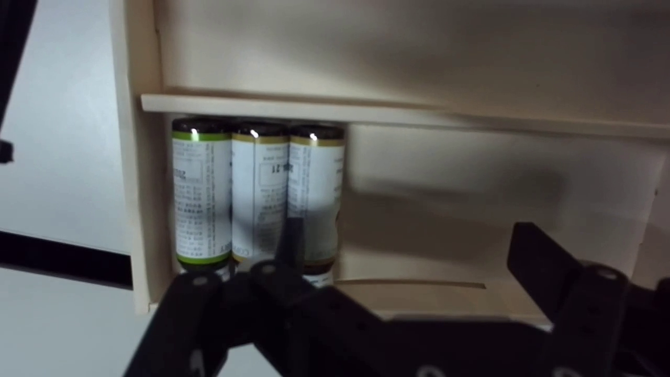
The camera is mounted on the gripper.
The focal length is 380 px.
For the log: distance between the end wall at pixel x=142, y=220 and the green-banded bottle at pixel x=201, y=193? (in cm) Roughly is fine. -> 3 centimetres.
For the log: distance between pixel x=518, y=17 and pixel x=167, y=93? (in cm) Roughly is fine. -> 16 centimetres.
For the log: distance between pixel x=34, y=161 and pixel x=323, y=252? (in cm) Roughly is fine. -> 14 centimetres.
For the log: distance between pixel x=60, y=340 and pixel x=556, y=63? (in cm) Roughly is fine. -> 28 centimetres.
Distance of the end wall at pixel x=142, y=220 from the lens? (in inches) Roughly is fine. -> 6 inches.
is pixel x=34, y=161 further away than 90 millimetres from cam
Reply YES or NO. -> YES.
